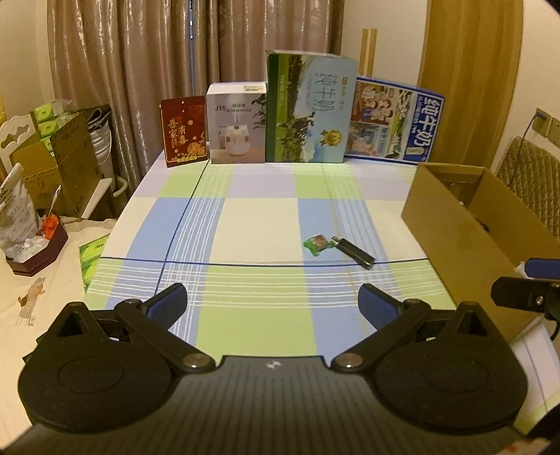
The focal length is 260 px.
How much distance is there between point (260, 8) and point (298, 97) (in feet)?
3.305

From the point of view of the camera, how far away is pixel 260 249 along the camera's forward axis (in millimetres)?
426

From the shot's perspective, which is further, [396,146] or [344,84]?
[396,146]

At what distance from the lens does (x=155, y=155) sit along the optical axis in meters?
1.536

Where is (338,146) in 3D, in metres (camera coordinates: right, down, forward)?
(0.165, -0.191, 0.634)

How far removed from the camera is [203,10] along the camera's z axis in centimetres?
101.0

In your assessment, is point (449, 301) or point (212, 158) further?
point (212, 158)

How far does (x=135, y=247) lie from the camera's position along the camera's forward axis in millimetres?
411

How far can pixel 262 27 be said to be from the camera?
1.130m

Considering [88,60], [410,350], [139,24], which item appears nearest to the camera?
[410,350]

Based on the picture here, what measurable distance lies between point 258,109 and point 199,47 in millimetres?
970

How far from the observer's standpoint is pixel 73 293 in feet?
1.983

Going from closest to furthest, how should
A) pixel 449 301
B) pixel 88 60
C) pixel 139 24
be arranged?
pixel 449 301 → pixel 139 24 → pixel 88 60

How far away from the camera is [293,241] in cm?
44.3

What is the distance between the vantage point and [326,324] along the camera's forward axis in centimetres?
32.2

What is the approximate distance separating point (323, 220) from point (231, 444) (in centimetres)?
46.7

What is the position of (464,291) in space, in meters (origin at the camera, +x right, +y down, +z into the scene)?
(0.293, 0.107, 0.313)

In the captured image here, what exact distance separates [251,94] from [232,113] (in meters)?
0.062

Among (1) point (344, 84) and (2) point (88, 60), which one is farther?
(2) point (88, 60)

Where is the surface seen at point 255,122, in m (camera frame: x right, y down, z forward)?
(-0.042, -0.230, 0.574)

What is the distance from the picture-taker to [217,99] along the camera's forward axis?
527mm

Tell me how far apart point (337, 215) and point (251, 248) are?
185mm

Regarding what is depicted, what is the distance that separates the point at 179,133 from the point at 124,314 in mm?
578
